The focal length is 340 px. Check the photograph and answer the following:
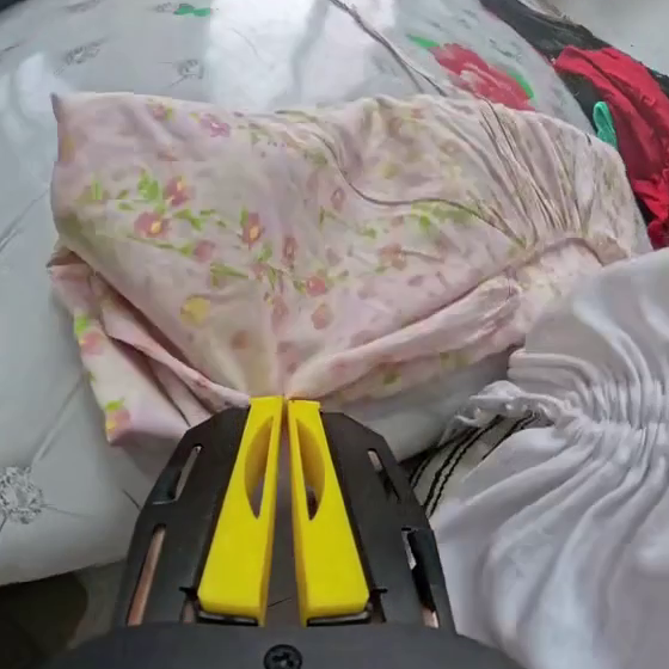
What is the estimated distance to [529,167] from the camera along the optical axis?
0.953 feet

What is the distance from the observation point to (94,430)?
0.13m

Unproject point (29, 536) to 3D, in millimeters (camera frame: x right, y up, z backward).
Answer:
(-155, -97, -102)

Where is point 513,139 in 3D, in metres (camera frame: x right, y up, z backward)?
(0.179, 0.199, -0.288)

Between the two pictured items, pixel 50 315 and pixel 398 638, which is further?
pixel 50 315

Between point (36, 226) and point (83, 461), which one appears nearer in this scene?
point (83, 461)

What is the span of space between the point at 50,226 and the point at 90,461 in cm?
13.6

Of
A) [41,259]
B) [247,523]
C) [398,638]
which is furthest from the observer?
[41,259]

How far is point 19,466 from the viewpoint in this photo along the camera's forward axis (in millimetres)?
109

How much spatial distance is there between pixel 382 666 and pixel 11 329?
209 mm

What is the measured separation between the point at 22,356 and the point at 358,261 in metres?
0.20

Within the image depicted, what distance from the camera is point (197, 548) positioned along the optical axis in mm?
58

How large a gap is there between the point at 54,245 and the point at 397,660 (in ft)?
0.73

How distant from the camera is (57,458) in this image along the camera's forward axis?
0.12 m

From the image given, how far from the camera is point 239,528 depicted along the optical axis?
6.5 centimetres

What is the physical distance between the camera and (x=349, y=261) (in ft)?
0.65

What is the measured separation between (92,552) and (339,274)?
0.688 ft

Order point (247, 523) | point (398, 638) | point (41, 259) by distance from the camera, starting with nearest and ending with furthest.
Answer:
1. point (398, 638)
2. point (247, 523)
3. point (41, 259)

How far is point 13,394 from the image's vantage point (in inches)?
4.60

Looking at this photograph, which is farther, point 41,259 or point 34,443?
point 41,259

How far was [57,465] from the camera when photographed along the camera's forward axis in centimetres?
11.7

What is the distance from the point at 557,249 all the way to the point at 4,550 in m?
0.47

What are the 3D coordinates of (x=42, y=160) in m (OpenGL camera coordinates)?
(-0.179, 0.125, -0.152)
